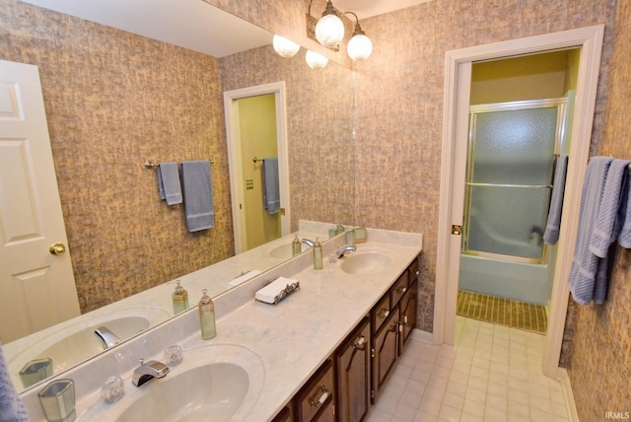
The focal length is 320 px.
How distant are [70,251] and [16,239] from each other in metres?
0.14

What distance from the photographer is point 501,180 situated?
332 centimetres

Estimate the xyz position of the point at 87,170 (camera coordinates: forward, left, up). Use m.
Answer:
(0.98, 0.70, 0.13)

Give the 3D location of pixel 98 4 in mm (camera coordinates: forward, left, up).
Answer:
(976, 671, 637)

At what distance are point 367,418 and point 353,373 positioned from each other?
0.55m

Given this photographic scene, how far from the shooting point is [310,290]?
5.45 ft

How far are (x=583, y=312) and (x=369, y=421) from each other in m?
1.35

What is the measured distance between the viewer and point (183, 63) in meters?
1.23

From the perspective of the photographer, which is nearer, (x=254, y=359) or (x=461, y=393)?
(x=254, y=359)

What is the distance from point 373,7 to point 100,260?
2.12m

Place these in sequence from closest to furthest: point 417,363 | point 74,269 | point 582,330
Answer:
point 74,269 → point 582,330 → point 417,363

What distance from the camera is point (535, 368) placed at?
2.15 meters

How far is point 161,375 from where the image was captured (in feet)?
3.17

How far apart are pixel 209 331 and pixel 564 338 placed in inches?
84.8

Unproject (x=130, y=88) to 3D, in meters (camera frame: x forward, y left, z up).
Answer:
(1.07, 0.63, 0.42)

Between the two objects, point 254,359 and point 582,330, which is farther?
point 582,330

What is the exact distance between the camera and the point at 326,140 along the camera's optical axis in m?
2.27

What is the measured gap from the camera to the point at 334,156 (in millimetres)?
2338

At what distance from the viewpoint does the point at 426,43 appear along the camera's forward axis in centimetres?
206

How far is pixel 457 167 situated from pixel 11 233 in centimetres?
224

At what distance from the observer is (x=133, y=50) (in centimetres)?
107

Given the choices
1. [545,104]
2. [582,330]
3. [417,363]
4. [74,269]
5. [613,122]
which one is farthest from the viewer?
[545,104]

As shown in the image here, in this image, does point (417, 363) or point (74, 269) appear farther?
point (417, 363)
